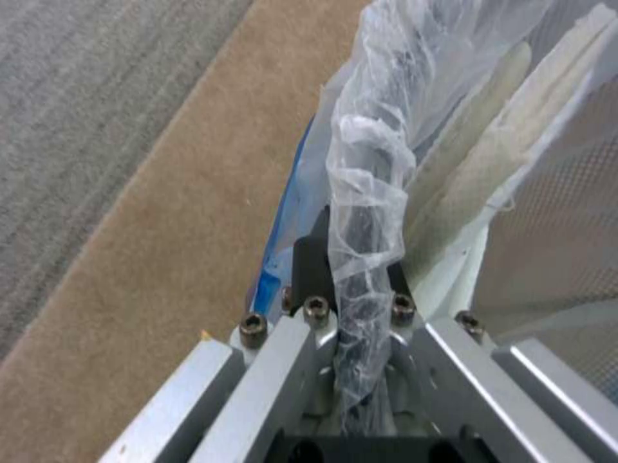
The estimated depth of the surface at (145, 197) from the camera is 408 mm.
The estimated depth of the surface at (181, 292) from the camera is 376 mm.
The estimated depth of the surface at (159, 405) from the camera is 66 mm.
